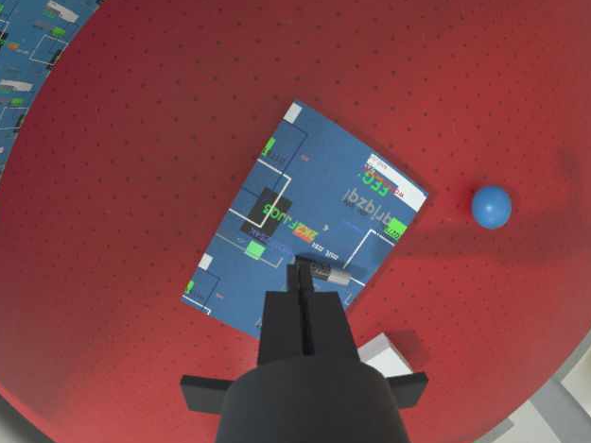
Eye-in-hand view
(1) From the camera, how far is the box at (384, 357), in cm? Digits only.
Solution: 24.9
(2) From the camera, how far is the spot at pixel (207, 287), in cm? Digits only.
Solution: 22.6
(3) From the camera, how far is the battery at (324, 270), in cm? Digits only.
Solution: 21.4
